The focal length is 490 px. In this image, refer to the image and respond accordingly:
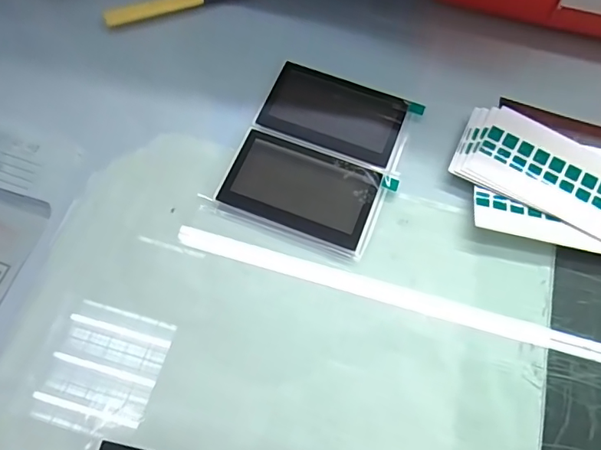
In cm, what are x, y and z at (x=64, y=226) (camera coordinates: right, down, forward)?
(-13.4, 0.1, 27.6)

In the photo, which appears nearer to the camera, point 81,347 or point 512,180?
point 81,347

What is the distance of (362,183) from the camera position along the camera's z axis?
0.287 meters

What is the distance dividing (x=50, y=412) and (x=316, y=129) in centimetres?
21.3

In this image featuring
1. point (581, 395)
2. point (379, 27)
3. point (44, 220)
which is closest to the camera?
point (581, 395)

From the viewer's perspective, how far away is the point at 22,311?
25.4 cm

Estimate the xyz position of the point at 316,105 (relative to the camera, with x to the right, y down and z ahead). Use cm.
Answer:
(1.1, -7.7, 31.4)

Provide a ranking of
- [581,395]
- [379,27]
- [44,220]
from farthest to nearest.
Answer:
[379,27], [44,220], [581,395]

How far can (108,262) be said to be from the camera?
270 millimetres

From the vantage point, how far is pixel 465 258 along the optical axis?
27.7cm

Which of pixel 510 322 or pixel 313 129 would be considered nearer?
pixel 510 322

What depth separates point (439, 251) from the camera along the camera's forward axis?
0.278 metres

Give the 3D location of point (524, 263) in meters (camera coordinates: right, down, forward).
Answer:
(0.128, 0.022, 0.277)

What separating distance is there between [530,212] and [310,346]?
150 millimetres

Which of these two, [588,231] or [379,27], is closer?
[588,231]

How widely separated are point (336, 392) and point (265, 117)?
168 mm

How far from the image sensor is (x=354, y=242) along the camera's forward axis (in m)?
0.272

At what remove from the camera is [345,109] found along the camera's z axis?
1.030 feet

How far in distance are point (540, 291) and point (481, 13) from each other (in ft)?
0.688

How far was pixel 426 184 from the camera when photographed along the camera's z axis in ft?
0.970

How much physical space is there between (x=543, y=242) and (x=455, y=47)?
156mm

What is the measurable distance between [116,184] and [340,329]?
0.157 meters

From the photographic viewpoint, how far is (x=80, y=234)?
0.904 feet
